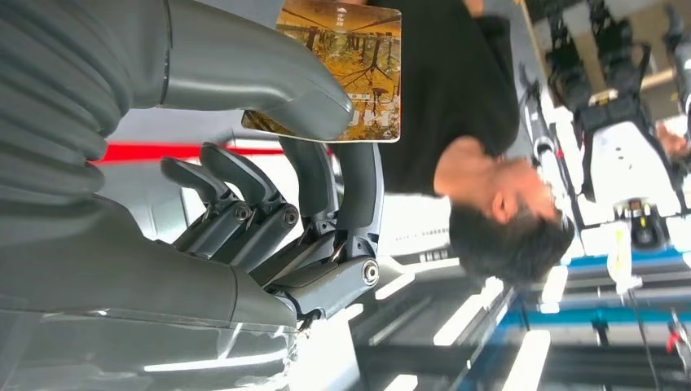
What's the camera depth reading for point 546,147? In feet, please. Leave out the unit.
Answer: 5.9
